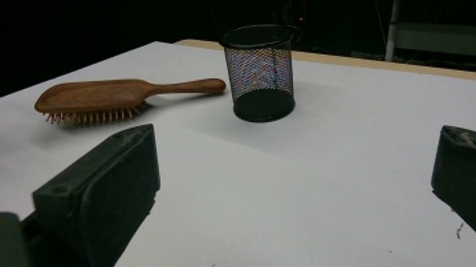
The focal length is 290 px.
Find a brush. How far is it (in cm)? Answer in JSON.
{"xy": [113, 98], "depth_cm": 36.7}
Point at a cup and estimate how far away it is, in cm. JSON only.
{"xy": [259, 73], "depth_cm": 32.4}
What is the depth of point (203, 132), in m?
0.351
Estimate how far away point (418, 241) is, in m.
0.203
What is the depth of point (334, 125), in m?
0.336
